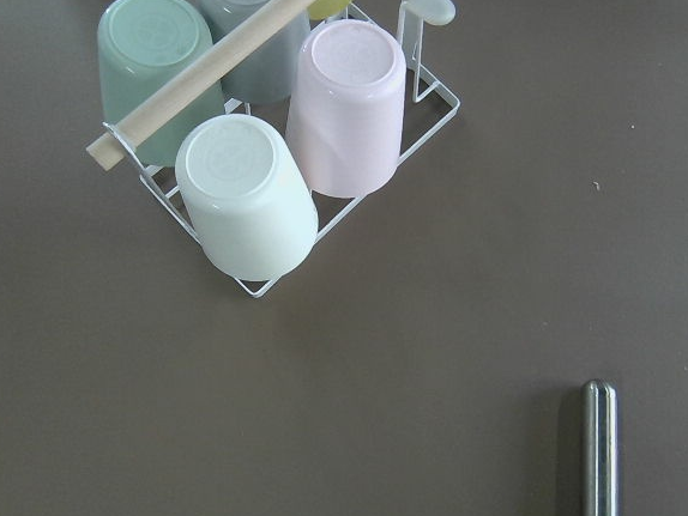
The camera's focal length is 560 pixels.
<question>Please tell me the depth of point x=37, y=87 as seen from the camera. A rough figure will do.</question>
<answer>46 centimetres</answer>
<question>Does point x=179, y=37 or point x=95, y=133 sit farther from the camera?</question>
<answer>point x=95, y=133</answer>
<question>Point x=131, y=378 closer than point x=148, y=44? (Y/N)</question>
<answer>N</answer>
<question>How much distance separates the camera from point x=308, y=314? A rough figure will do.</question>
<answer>42 centimetres</answer>
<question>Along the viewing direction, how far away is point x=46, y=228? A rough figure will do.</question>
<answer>43 centimetres</answer>
